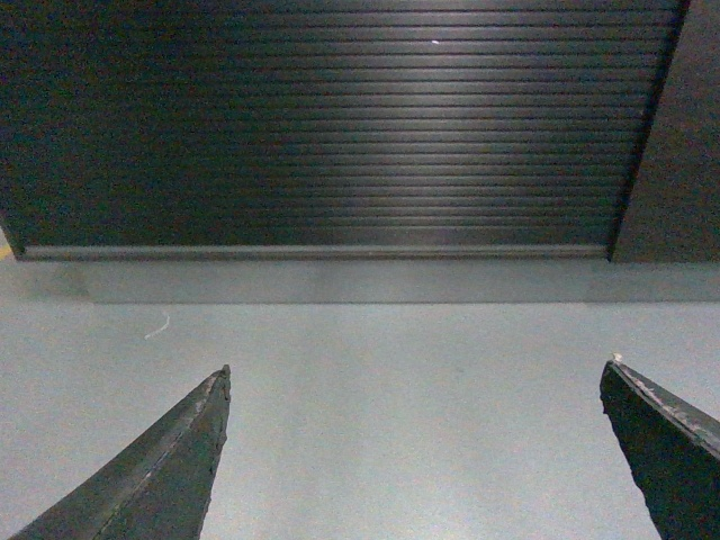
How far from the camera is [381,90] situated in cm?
84.9

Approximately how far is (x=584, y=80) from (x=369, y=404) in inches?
28.38

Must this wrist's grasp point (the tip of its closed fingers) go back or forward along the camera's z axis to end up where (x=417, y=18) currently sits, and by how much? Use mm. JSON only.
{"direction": "forward", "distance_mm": 684}

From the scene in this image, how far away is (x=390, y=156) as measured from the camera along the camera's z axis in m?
0.914

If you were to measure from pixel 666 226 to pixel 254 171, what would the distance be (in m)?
0.871

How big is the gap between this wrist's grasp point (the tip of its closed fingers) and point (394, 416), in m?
0.747

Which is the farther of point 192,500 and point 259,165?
point 259,165

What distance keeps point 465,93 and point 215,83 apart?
0.468m

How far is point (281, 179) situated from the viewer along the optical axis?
935 millimetres

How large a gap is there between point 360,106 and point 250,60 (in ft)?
0.710

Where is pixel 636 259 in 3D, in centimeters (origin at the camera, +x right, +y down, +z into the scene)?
(58.6, -4.4, 98.6)

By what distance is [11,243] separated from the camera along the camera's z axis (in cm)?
103.9

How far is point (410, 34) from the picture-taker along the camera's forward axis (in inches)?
31.40

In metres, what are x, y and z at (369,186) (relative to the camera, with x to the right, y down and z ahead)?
(0.001, -0.195, 0.945)

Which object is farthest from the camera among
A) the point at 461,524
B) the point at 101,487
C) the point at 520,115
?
the point at 520,115

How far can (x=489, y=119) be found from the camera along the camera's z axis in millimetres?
870

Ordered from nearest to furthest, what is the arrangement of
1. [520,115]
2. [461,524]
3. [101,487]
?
[101,487] → [461,524] → [520,115]

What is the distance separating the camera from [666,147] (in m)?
0.872

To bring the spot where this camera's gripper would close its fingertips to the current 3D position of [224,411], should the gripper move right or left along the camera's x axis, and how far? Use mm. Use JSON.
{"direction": "left", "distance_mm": 40}

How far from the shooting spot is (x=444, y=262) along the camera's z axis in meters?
1.063

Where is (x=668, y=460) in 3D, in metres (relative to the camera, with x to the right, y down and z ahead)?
(0.051, 0.031, 0.077)

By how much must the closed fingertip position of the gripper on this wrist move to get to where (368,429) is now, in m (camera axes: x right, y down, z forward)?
(-0.010, 0.242, 0.693)

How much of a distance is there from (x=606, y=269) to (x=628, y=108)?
37.2 cm

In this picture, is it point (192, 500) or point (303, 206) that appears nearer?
point (192, 500)

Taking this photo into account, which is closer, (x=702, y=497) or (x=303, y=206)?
(x=702, y=497)

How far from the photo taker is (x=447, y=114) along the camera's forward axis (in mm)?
865

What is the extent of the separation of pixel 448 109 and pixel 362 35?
8.10 inches
